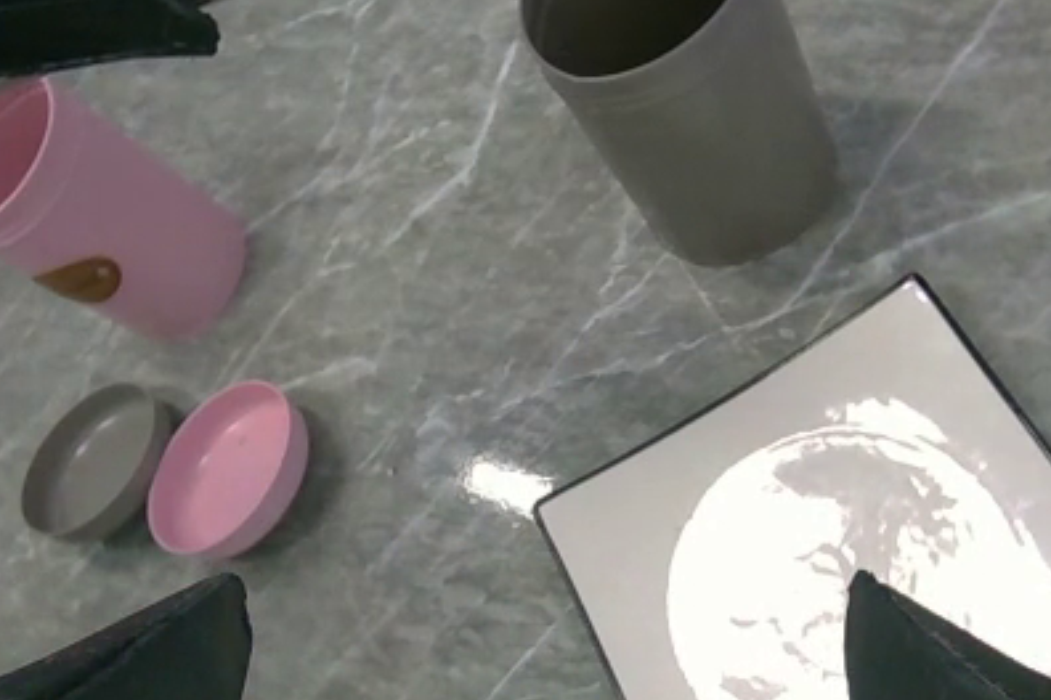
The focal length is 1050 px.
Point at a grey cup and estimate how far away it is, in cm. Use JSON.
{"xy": [654, 14], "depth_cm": 49.4}
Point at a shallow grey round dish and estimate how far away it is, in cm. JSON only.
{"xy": [94, 465], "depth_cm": 68.7}
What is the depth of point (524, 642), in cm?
52.3
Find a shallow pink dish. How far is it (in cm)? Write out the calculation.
Pixel: (229, 475)
Edges: (189, 556), (273, 387)
Apparent span = √((273 − 189)² + (556 − 387)²) = 189 px
True span ≈ 11.0 cm
Distance = focal length × true span ÷ apparent span = 1050 × 11.0 ÷ 189 = 61.1 cm
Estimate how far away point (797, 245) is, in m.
0.529
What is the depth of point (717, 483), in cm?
49.1
